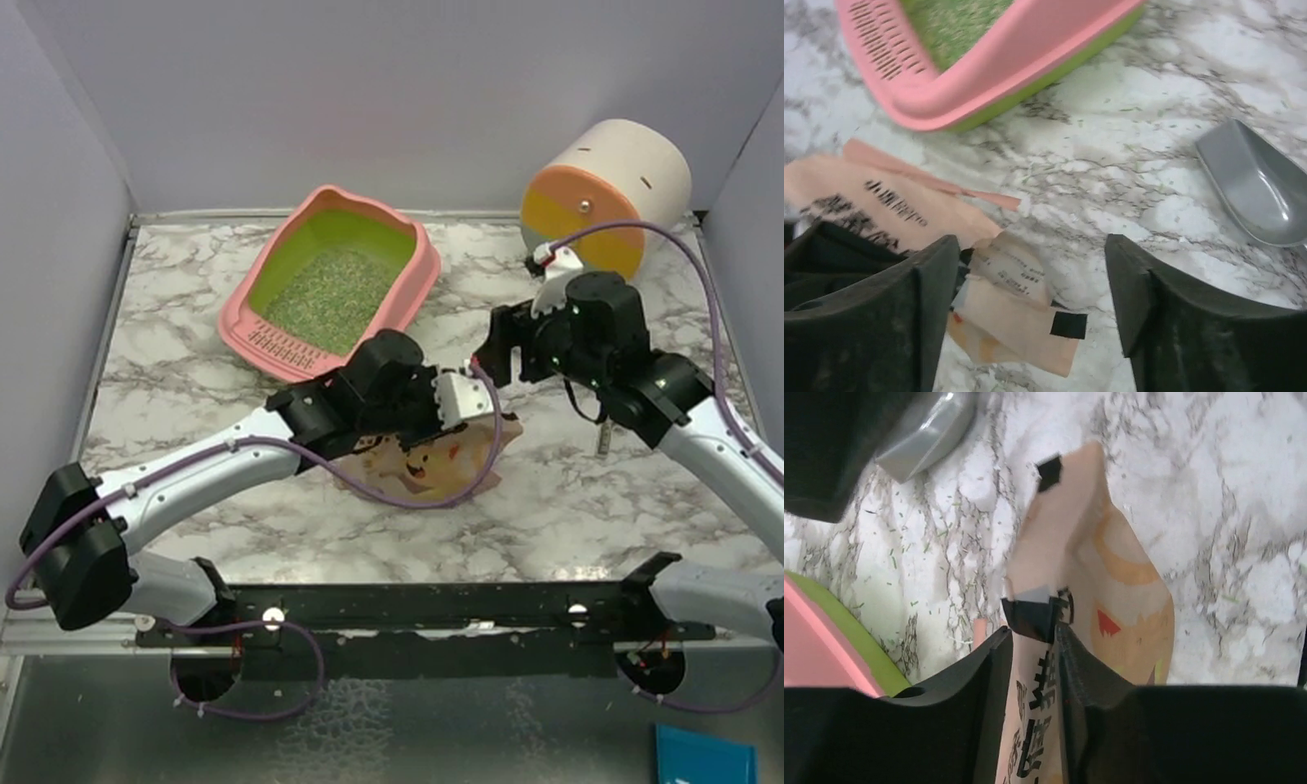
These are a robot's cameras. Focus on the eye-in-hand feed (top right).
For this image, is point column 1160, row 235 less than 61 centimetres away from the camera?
Yes.

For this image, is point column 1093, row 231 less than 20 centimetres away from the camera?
No.

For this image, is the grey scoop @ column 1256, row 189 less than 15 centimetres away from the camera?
No.

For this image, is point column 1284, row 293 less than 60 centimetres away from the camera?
Yes.

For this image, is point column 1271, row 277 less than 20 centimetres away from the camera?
No.

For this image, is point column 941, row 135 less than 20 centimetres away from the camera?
No.

